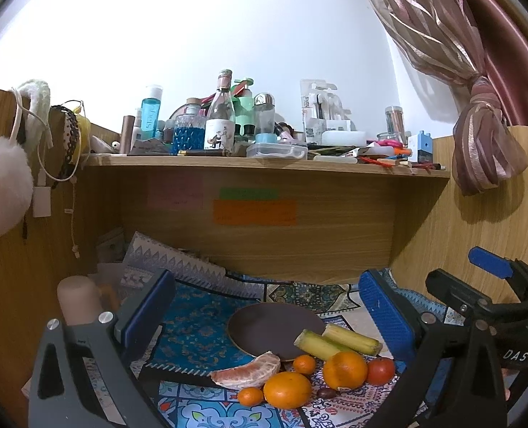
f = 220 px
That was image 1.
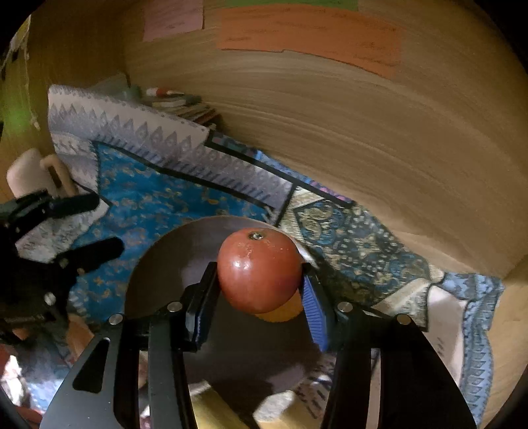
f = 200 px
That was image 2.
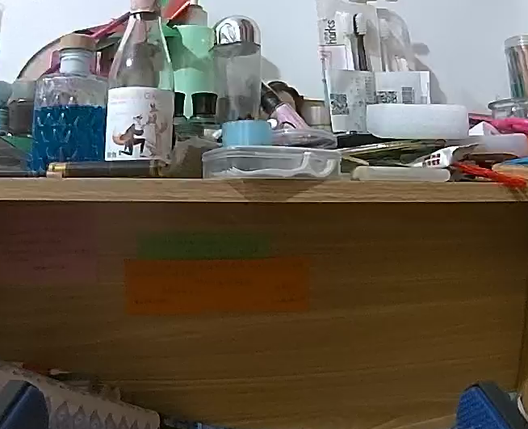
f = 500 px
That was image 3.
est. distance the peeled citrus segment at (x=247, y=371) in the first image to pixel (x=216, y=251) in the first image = 32.9 centimetres
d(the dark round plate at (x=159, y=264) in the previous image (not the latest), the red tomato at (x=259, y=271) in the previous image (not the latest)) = 14.5 centimetres
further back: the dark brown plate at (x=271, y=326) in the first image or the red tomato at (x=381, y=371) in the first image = the dark brown plate
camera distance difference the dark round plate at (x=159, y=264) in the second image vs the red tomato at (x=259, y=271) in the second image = 9.9 centimetres
